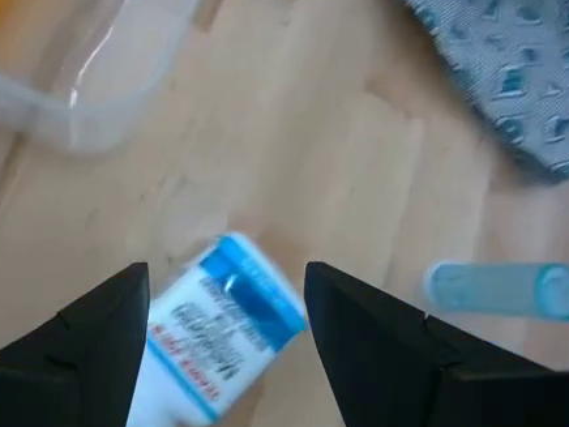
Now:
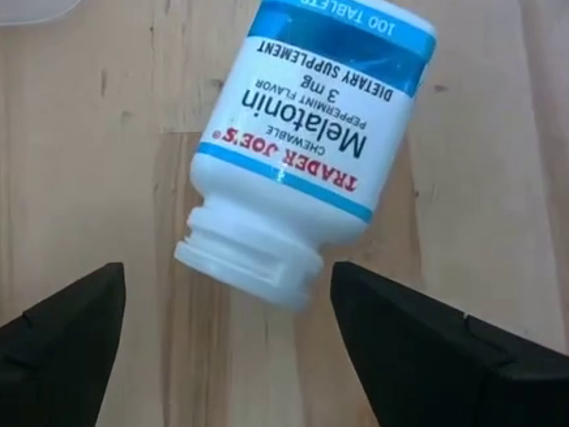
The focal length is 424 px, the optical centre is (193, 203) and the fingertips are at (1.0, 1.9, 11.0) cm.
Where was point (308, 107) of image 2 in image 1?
[212, 335]
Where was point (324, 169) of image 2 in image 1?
[203, 379]
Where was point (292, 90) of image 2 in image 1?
[208, 319]
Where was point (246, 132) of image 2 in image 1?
[167, 333]
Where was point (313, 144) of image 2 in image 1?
[205, 360]
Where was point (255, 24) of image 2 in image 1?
[207, 260]
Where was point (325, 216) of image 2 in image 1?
[188, 409]
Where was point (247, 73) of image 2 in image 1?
[185, 294]
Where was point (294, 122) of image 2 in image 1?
[198, 340]
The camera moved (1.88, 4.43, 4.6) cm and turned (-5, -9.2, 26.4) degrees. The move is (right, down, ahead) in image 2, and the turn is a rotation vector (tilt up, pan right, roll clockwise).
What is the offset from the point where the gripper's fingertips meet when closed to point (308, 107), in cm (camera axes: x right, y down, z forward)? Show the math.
Same point in image 1: (212, 335)
Lens distortion: small
Without the rotation = (212, 335) rotated by (5, 9.2, -26.4) degrees = (327, 262)
Disparity in y = 262 − 107 = 155 px
Pixels from centre = 262 − 203 = 59 px
Depth = (focal length × move down − pixels from centre × move ahead) / disparity = (424 × 4.43 − 59 × 4.6) / 155 = (1878.32 − 271.4) / 155 = 1606.92 / 155 = 10.4 cm
Right of the camera = (x − centre x) × depth / focal length = (308 − 193) × 10.4 / 424 = 2.8 cm
Down from the camera = (y − centre y) × depth / focal length = (107 − 203) × 10.4 / 424 = -2.4 cm
Offset = (right, down, depth) − fingertips = (2.8, -2.4, 10.4) − (1.0, 1.9, 11.0) = (1.8, -4.3, -0.6) cm
Between the fingers? no
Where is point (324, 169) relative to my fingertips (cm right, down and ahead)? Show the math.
Same point in image 1: (203, 379)
Lens distortion: small
Without the rotation = (203, 379) rotated by (5, 9.2, -26.4) degrees = (338, 305)
Disparity in y = 305 − 169 = 136 px
Pixels from centre = 305 − 203 = 102 px
Depth = (focal length × move down − pixels from centre × move ahead) / disparity = (424 × 4.43 − 102 × 4.6) / 136 = (1878.32 − 469.2) / 136 = 1409.12 / 136 = 10.4 cm
Right of the camera = (x − centre x) × depth / focal length = (324 − 193) × 10.4 / 424 = 3.2 cm
Down from the camera = (y − centre y) × depth / focal length = (169 − 203) × 10.4 / 424 = -0.8 cm
Offset = (right, down, depth) − fingertips = (3.2, -0.8, 10.4) − (1.0, 1.9, 11.0) = (2.2, -2.7, -0.6) cm
Between the fingers? no
